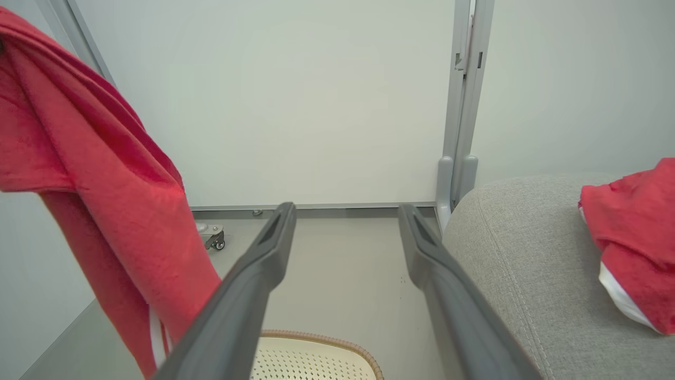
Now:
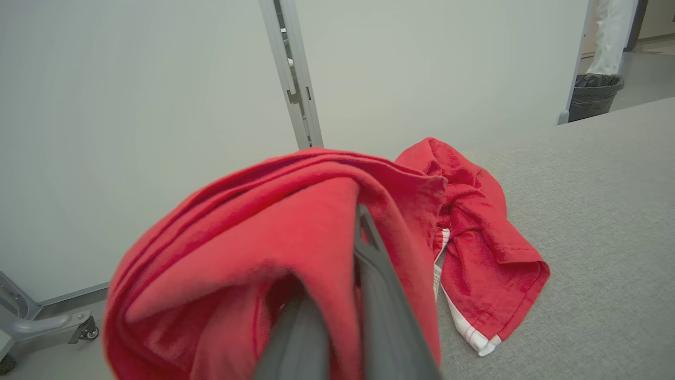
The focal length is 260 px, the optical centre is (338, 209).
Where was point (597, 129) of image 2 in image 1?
out of view
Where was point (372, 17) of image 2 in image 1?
out of view
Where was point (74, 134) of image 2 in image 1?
[242, 70]
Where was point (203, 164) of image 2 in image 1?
[345, 120]
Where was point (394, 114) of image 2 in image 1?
[577, 102]
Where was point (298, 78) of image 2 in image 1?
[474, 41]
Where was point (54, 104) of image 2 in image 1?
[232, 38]
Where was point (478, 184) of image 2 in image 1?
out of view
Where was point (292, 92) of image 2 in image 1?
[461, 56]
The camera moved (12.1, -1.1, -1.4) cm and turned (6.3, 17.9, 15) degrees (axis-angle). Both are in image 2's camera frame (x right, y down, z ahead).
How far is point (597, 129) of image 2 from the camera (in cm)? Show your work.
Same point in image 1: out of view, so can't triangulate
Depth by eye: about 46.8 cm
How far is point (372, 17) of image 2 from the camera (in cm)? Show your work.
Same point in image 1: out of view, so can't triangulate
Depth by eye: about 65.6 cm
